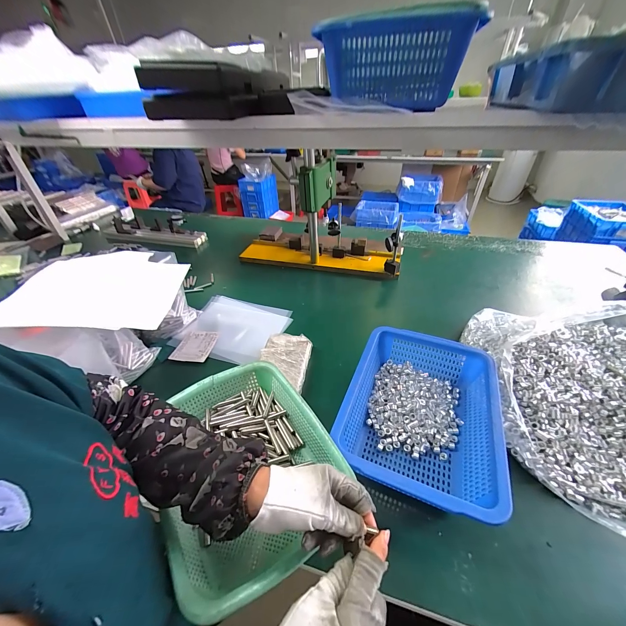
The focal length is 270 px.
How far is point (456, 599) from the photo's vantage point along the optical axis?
1.112 feet

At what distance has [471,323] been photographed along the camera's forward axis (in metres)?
0.72

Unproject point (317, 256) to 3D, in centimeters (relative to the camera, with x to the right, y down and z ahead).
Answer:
(1.7, -21.2, 103.0)

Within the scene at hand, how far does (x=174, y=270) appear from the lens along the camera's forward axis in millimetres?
659

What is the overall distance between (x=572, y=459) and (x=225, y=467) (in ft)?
1.80

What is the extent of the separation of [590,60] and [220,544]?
687 millimetres

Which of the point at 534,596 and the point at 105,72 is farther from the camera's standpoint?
the point at 105,72

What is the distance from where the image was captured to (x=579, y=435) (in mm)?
464

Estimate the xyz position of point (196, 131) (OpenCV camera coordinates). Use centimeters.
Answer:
(-22.4, -34.8, 52.5)

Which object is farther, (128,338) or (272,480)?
(128,338)

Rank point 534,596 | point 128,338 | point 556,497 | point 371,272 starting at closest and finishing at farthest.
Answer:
1. point 534,596
2. point 556,497
3. point 128,338
4. point 371,272

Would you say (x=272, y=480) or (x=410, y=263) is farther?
(x=410, y=263)

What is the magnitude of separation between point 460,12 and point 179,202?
99.43 inches

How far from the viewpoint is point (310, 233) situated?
957mm

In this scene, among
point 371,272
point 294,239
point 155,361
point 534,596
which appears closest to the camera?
point 534,596

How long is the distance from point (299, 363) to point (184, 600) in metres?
0.40

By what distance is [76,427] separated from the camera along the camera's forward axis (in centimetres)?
21.5

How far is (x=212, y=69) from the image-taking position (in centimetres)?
38.3

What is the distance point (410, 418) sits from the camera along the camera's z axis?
503mm

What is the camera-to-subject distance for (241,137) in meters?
0.54

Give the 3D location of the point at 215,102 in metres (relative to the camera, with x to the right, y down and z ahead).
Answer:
(-0.147, -0.318, 0.413)

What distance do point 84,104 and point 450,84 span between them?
0.75 m

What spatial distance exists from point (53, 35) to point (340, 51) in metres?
0.77
